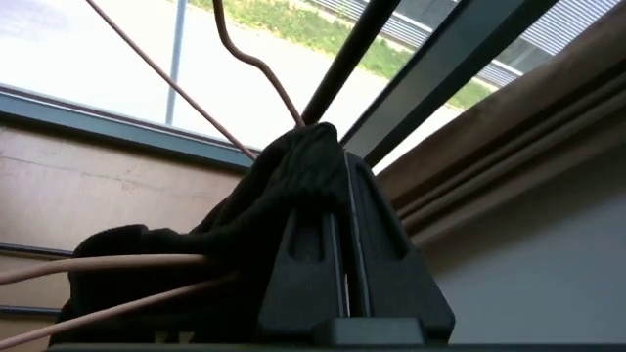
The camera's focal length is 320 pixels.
Say whether the surface at 174,210 is located less than 50 centimetres from the camera that shot this. Return a boolean.
False

Work out how far the surface at 348,99 is from the camera's viewpoint.
120.4 centimetres.

Depth of the surface at 20,111 from the viewer?
110.2 centimetres.

